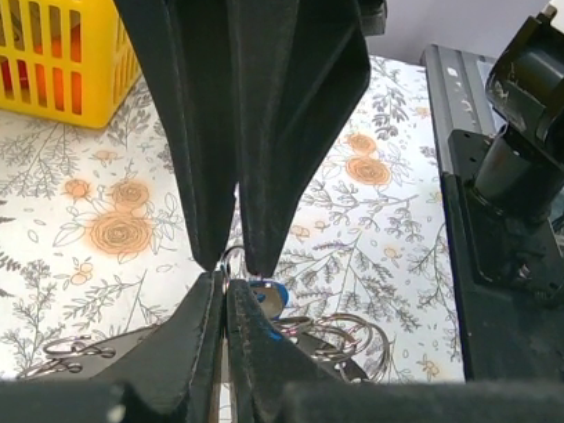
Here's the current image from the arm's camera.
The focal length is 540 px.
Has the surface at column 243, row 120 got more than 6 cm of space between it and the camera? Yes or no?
Yes
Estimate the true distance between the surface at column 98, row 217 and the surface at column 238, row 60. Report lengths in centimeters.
Approximately 26.6 cm
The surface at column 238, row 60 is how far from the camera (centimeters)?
Approximately 13.6 cm
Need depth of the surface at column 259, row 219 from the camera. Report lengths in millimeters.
Approximately 149 mm
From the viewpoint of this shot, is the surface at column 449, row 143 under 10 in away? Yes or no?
No
